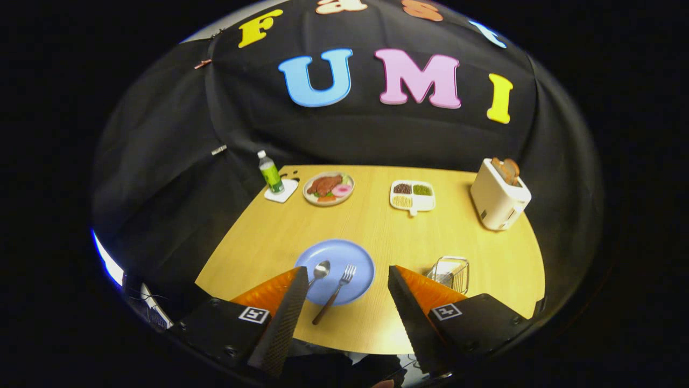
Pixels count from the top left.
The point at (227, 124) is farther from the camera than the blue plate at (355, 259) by 31.2 centimeters.
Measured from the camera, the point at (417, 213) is 54.1 centimeters away.
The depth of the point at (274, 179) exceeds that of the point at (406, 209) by 10.5 centimeters.
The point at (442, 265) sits 33.2 centimeters from the camera.
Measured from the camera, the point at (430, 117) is 60.6 centimeters away.
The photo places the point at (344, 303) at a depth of 32.8 centimeters.
